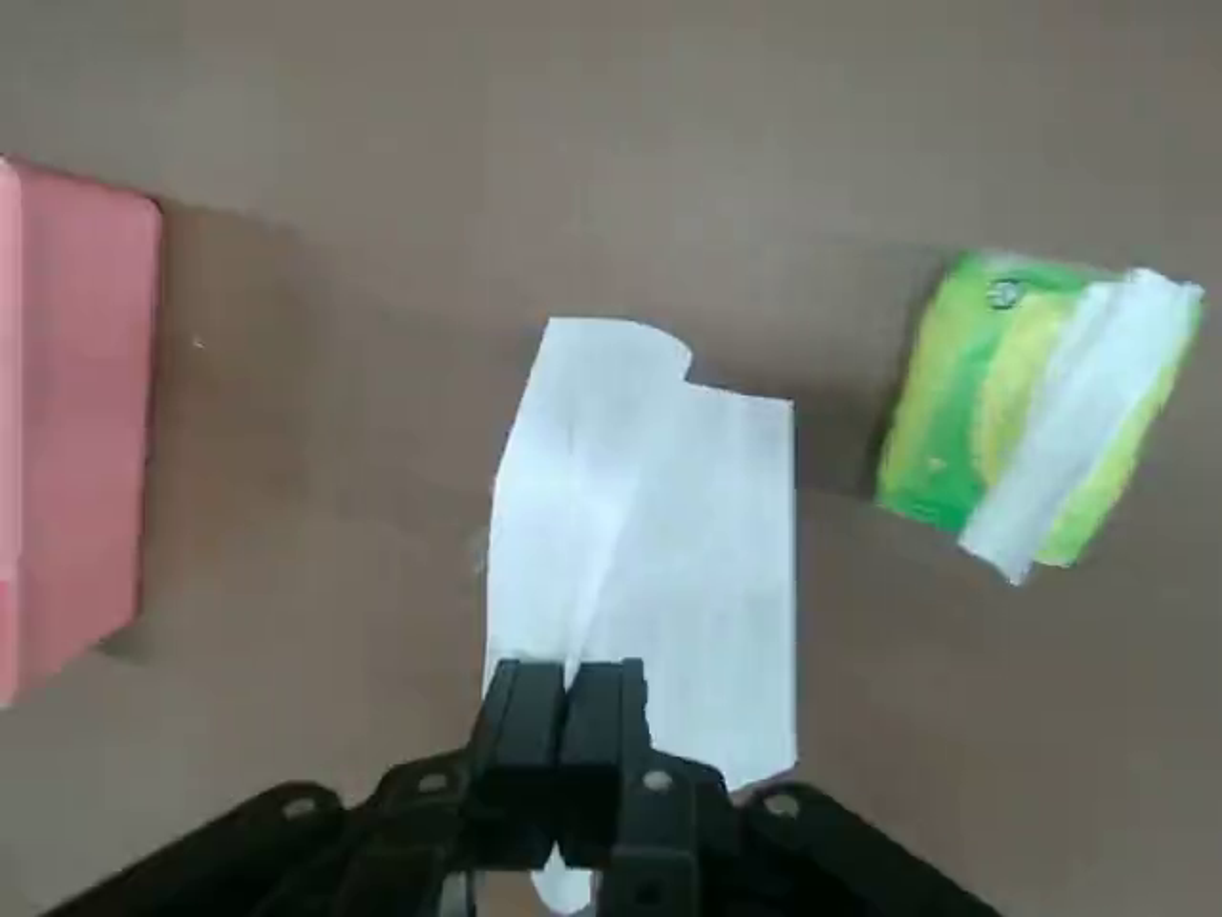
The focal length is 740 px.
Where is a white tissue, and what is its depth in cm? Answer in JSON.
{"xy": [1131, 325], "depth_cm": 30.1}
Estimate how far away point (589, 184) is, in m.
0.409
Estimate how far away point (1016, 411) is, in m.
0.325
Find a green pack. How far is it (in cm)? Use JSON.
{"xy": [999, 310], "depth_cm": 32.8}
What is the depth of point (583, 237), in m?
0.416
